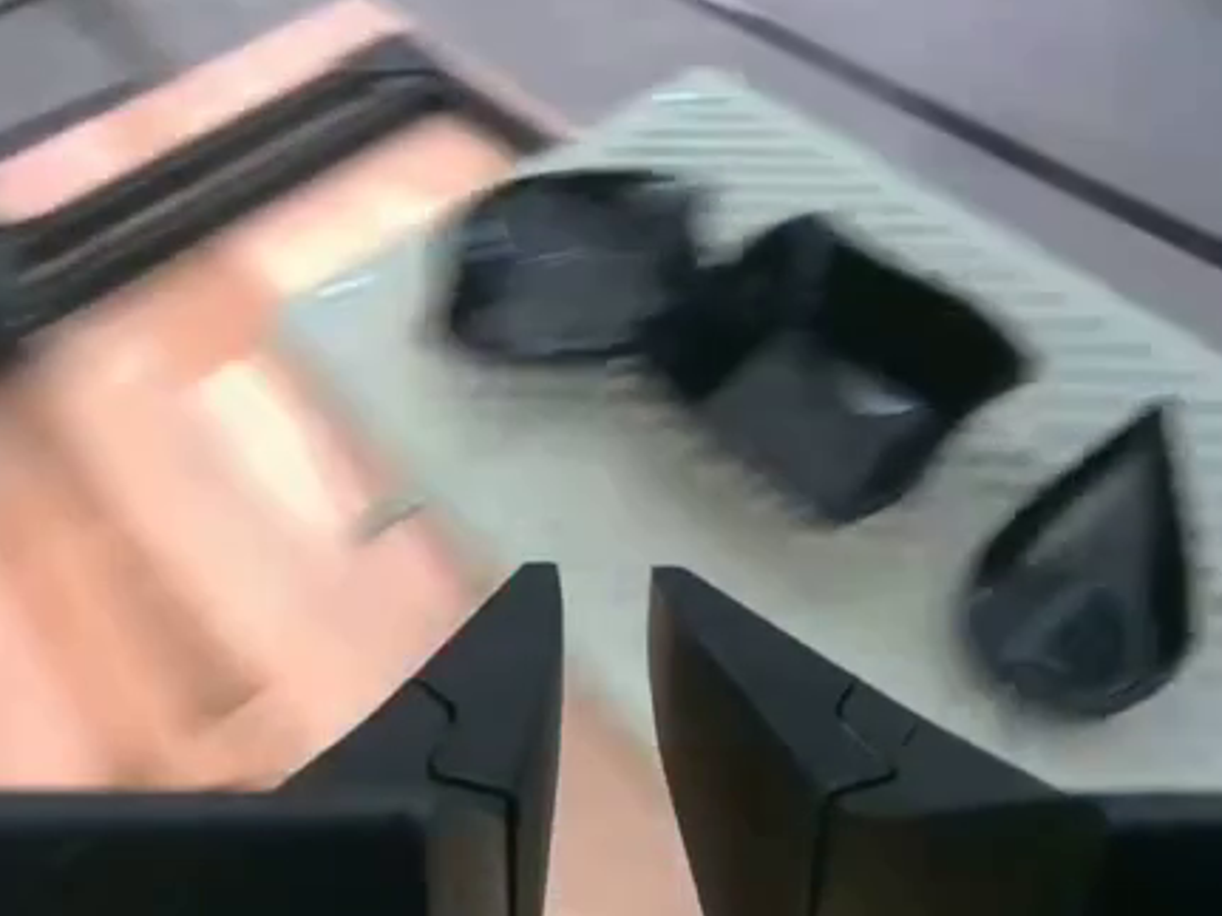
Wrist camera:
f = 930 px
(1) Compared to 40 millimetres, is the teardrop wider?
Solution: Yes.
